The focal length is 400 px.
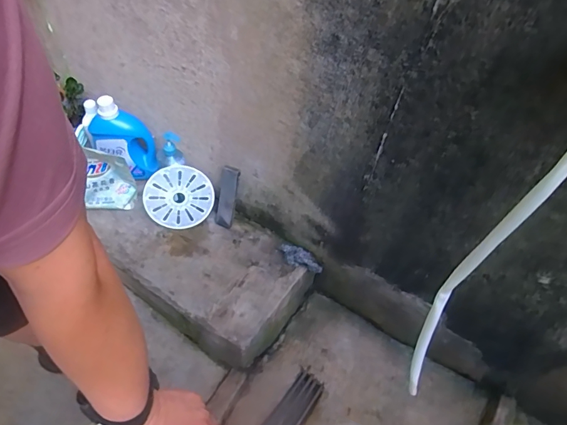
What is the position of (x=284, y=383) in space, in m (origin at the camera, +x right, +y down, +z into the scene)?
(0.000, 0.484, 1.148)

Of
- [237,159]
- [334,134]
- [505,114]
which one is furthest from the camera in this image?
[237,159]

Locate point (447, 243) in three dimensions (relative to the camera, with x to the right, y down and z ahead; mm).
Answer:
(350, 68, 925)

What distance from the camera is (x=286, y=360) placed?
3.860 feet

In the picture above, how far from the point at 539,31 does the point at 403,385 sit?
904 millimetres

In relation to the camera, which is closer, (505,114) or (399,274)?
(505,114)

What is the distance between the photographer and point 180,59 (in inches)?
39.14

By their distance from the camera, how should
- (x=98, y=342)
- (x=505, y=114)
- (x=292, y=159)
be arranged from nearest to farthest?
(x=98, y=342) < (x=505, y=114) < (x=292, y=159)

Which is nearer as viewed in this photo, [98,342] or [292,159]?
[98,342]

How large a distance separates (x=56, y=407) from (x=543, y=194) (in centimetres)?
118.8

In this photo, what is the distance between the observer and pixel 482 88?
0.711 meters

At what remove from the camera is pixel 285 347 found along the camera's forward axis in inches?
47.05

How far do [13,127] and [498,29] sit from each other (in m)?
0.673

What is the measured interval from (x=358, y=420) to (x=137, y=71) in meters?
1.126

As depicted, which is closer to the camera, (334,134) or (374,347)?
(334,134)

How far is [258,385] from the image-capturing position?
1.132m

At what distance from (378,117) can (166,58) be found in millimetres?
561

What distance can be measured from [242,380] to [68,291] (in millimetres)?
968

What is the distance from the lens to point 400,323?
1.168 metres

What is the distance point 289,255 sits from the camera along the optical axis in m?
1.156

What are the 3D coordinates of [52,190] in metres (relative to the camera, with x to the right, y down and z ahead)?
(-0.138, -0.013, 0.228)

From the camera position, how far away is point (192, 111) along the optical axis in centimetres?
110.9

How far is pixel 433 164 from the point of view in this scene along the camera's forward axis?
33.32 inches
